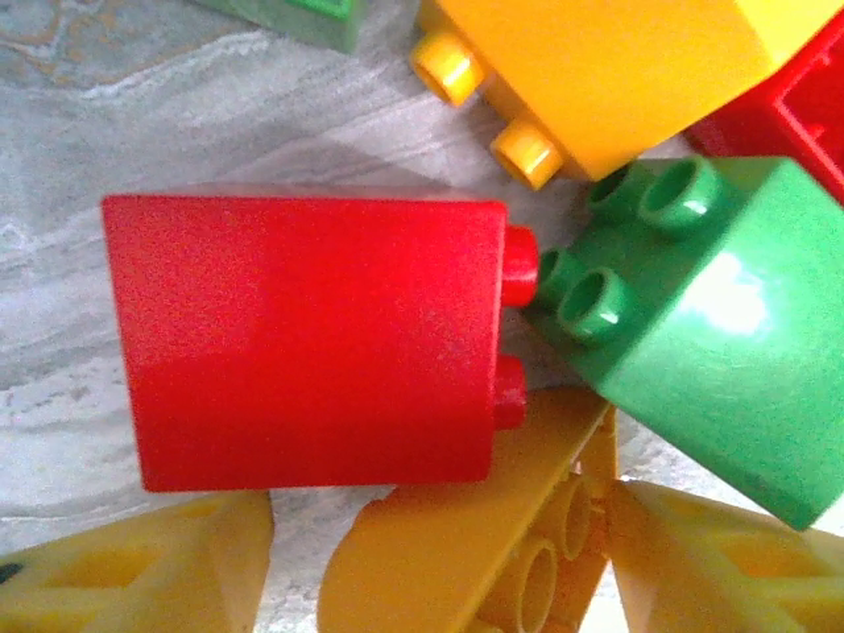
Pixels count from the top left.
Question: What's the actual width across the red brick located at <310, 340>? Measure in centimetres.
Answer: Around 3.8 cm.

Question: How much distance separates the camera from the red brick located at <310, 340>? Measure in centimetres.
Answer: Around 5.3 cm.

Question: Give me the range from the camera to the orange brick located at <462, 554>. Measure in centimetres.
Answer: Around 5.6 cm.

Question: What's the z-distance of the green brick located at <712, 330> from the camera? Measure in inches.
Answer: Around 2.3 in.

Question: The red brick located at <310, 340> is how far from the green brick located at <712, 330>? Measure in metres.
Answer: Around 0.044 m.

